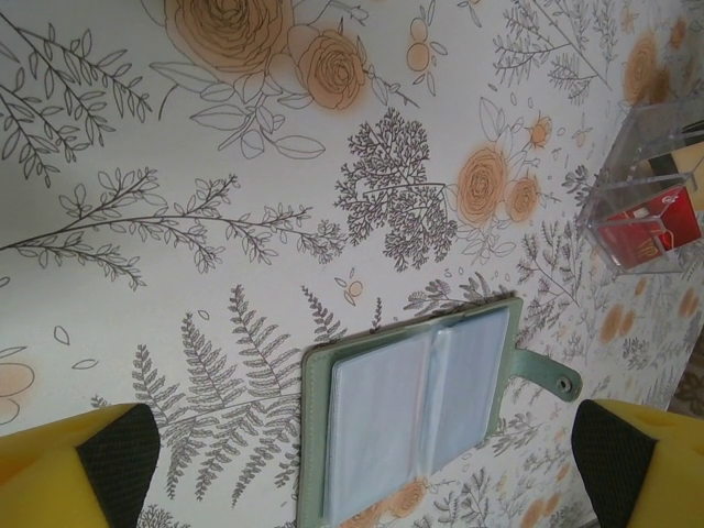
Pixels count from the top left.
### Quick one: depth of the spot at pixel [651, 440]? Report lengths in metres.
0.070 meters

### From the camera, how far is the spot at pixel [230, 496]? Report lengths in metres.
0.185 meters

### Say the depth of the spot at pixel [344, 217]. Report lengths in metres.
0.179 meters

